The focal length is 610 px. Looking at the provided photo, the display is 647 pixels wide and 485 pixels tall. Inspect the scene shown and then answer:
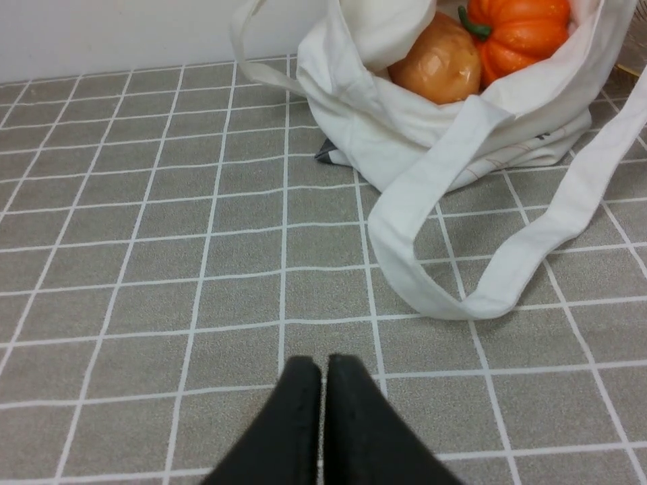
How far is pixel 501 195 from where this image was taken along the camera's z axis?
38.6cm

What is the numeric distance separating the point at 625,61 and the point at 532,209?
19.6cm

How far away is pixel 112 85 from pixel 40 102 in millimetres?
64

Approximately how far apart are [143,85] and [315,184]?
229 mm

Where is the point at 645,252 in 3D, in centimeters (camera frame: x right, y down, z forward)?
(17.4, 0.5, 33.6)

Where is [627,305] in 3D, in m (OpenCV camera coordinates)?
(0.152, 0.032, 0.309)

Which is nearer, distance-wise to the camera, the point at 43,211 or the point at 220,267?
the point at 220,267

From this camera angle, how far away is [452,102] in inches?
16.60

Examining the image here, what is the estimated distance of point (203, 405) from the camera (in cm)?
28.2

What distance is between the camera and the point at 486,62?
443mm

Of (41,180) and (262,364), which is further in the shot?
(41,180)

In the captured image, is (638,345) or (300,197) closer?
(638,345)

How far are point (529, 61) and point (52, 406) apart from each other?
36.4 centimetres

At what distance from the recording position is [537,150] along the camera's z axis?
0.397 meters

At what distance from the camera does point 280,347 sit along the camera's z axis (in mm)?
305

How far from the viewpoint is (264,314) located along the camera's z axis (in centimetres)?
32.2

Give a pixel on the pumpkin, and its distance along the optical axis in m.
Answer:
[516,30], 0.421 m

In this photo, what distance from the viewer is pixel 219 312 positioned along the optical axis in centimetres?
32.6
